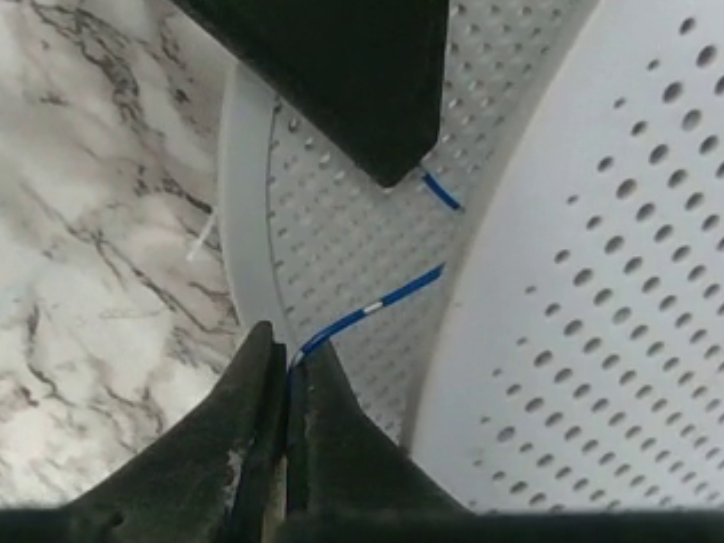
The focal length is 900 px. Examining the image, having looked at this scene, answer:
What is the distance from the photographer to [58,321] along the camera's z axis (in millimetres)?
258

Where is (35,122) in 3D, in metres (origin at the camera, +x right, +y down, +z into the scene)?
(-0.093, -0.043, 0.252)

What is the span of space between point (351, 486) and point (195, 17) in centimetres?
6.7

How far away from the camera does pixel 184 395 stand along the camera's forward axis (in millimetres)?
267

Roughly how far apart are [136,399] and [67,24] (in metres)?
0.11

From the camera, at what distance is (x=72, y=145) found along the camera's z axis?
0.836 feet

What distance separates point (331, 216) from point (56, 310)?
0.13 m

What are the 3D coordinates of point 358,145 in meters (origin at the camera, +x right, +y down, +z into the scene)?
(-0.001, -0.020, 0.141)

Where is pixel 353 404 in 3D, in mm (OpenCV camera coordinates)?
(-1, 16, 109)

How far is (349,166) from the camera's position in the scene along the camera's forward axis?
0.507 feet

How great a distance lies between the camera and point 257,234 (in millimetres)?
157

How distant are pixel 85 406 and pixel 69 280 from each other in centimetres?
3.7

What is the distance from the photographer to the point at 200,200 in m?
0.26

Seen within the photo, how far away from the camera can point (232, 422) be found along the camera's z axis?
102 millimetres

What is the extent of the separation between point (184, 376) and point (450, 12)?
0.16m

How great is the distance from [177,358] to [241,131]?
0.13 metres

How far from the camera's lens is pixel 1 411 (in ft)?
0.84

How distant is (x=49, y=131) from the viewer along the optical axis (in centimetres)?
25.3
